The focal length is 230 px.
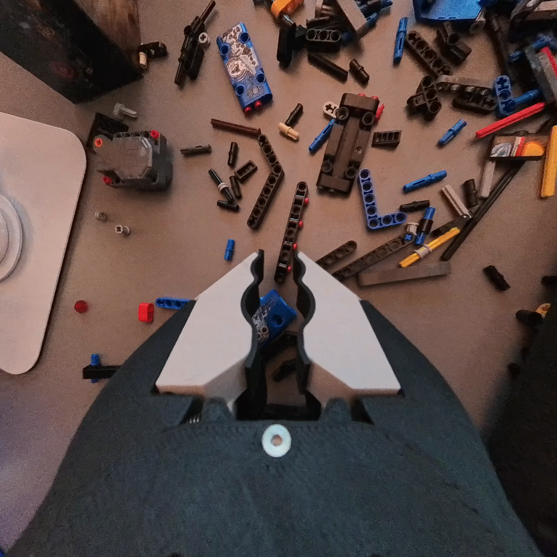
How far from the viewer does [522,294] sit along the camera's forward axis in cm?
14.0

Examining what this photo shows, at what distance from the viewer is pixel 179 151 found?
18.4 cm

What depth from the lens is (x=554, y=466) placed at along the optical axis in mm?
119

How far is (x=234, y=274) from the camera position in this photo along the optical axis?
11.1cm

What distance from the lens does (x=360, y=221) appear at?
0.159 m

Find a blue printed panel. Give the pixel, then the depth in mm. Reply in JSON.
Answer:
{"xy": [276, 316], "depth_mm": 164}

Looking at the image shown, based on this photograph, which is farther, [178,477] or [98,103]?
[98,103]

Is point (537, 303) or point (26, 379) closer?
point (537, 303)

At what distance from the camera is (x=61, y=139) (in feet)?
0.662

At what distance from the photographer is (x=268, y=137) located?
0.557 ft

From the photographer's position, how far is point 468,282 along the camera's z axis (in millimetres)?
146

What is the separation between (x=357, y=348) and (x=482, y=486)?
0.037 meters

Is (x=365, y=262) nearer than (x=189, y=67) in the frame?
Yes

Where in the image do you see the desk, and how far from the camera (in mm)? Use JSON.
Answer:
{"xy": [180, 271], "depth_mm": 186}

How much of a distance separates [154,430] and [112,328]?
0.602ft

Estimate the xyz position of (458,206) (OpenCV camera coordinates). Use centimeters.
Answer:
(10.9, -4.4, 14.2)

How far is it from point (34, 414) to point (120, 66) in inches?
12.19

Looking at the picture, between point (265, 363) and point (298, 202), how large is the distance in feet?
0.385

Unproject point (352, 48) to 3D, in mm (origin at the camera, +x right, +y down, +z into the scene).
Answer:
(50, -155, 157)
